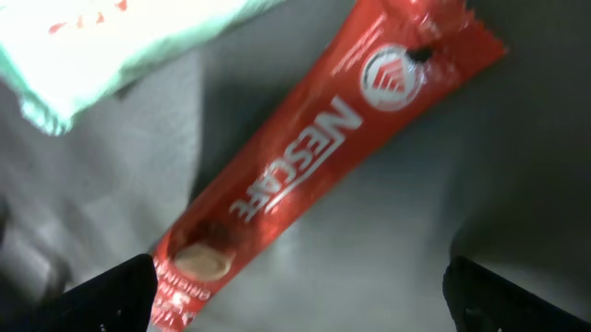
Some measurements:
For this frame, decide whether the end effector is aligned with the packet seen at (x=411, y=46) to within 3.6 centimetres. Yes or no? No
